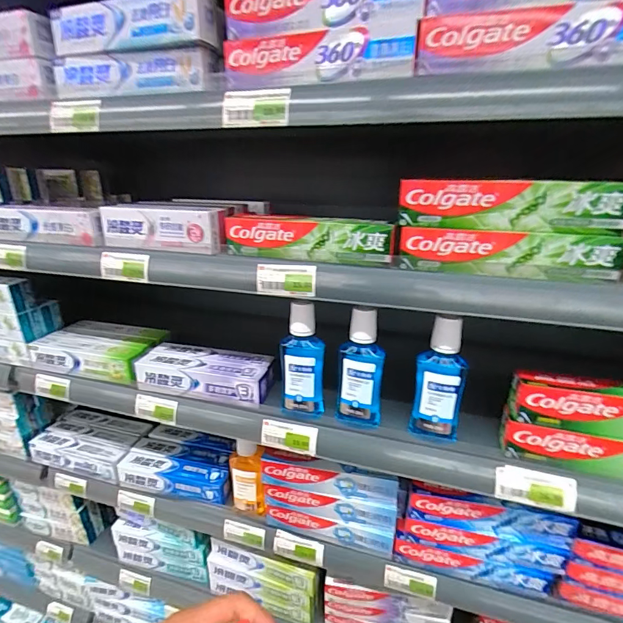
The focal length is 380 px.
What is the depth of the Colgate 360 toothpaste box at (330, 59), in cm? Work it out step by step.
Edges: (223, 63), (416, 48)
Real size ≈ 21.9 cm
Size in pixels = √((416 − 223)² + (63 − 48)²) = 194 px
Distance from the camera = focal length × real size / size in pixels = 380 × 21.9 / 194 = 42.9 cm
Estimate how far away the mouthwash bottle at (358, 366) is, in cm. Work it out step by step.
Edges: (365, 307), (356, 424)
Real size ≈ 16.9 cm
Size in pixels = √((365 − 356)² + (424 − 307)²) = 117 px
Distance from the camera = focal length × real size / size in pixels = 380 × 16.9 / 117 = 54.9 cm
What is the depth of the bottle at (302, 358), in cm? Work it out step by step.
Edges: (302, 301), (302, 413)
Real size ≈ 16.8 cm
Size in pixels = 413 − 301 = 112 px
Distance from the camera = focal length × real size / size in pixels = 380 × 16.8 / 112 = 57.0 cm
